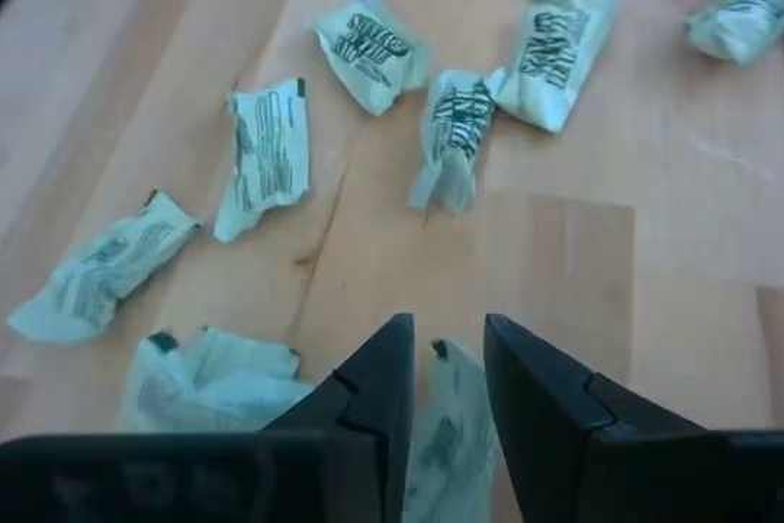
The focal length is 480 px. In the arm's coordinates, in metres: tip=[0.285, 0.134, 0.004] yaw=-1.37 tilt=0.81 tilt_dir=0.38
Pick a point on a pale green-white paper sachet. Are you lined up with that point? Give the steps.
Pale green-white paper sachet: pixel (66, 314)
Where the gripper would land if it went straight down: (463, 346)
Gap right in the picture ~ -0.115 m
Gap up in the picture ~ 0.013 m
Picture right, in the arm's axes = (cos(yaw), sin(yaw)) = (cos(-1.37), sin(-1.37)) = (0.199, -0.980)
Picture up, in the arm's axes = (-sin(yaw), cos(yaw)) = (0.980, 0.199)
Move = gap right * picture right + gap up * picture up = -0.115 * (0.199, -0.980) + 0.013 * (0.980, 0.199) = (-0.010, 0.115) m
Target = tip + move = (0.285, 0.134) + (-0.010, 0.115) = (0.275, 0.249) m
Distance to move = sqrt((-0.010)**2 + 0.115**2) = 0.115 m
Lined up (within 0.02 m)? 0.115 >= 0.02, so no
